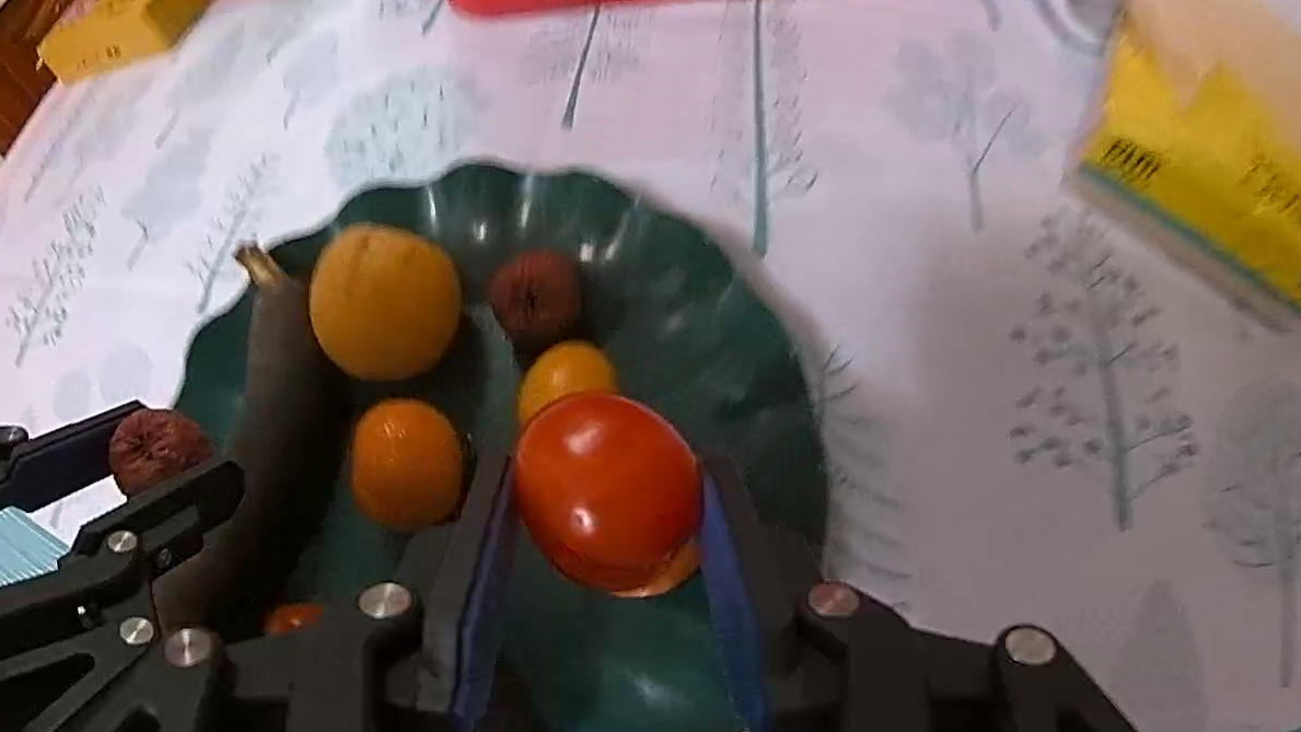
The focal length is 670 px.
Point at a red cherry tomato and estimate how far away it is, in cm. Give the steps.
Location: (605, 481)
Edge pixels: (535, 417), (673, 556)
Span in pixels = sqrt((673 - 535)^2 + (556 - 417)^2) = 196 px
True span ≈ 3.5 cm
Distance = focal length * true span / span in pixels = 670 * 3.5 / 196 = 12.0 cm
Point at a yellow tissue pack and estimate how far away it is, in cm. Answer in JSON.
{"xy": [1164, 146], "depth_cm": 18.3}
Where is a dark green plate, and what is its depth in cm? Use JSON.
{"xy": [624, 678], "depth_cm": 17.3}
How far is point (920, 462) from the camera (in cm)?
19.7
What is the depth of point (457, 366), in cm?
23.4
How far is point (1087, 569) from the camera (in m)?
0.17
